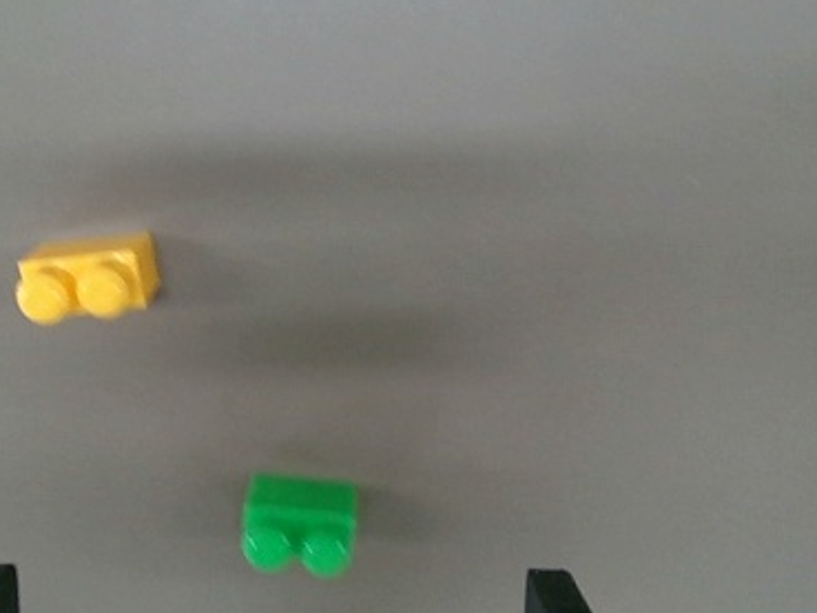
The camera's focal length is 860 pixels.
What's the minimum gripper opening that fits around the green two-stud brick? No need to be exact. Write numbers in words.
Six centimetres.
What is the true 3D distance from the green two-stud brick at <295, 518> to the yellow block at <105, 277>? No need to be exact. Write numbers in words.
Seventeen centimetres.
